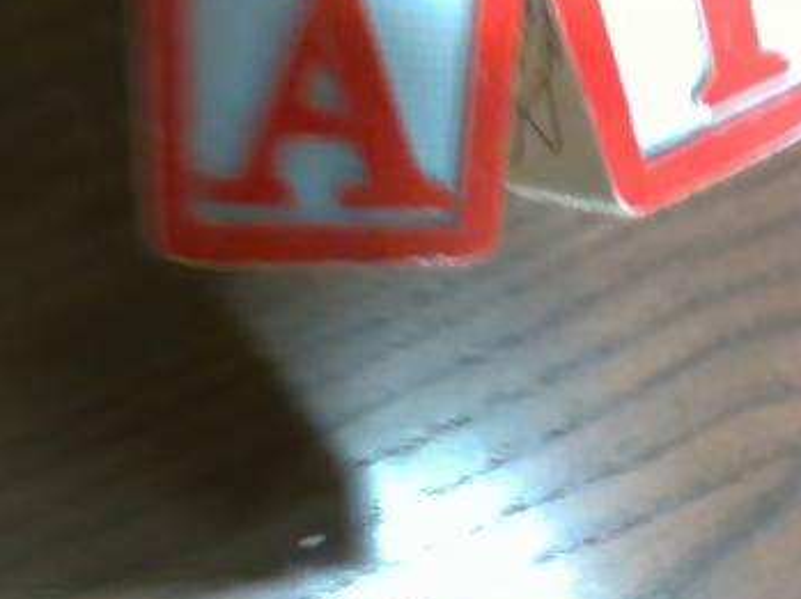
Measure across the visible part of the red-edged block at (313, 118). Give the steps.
Physical size ≈ 2.9 cm
Edge pixels: (148, 118), (510, 118)
Size in pixels = 510 - 148 = 362 px
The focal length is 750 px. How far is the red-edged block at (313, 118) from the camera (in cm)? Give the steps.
Depth = focal length * physical size / size in pixels = 750 * 2.9 / 362 = 6.0 cm
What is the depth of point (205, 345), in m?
0.095
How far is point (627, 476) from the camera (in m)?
0.115
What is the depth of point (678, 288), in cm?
10.7
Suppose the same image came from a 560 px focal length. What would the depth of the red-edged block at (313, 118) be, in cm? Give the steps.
Depth = focal length * physical size / size in pixels = 560 * 2.9 / 362 = 4.5 cm
